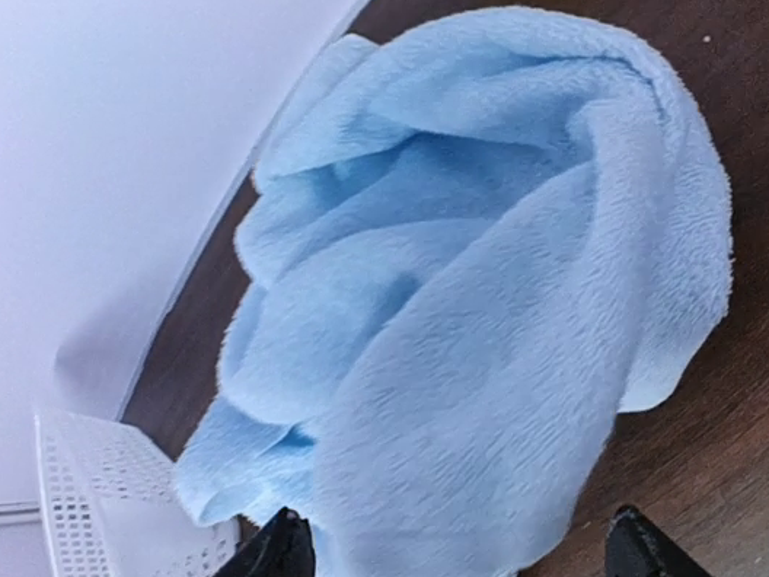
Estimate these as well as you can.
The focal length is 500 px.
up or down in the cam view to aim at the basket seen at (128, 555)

down

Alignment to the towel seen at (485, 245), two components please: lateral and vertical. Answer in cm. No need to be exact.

right 1, up 5

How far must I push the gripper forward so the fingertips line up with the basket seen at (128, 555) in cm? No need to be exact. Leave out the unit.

5

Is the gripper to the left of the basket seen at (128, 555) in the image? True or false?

false

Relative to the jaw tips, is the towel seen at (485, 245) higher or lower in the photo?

higher

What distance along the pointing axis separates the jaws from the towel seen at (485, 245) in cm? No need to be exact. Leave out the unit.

5

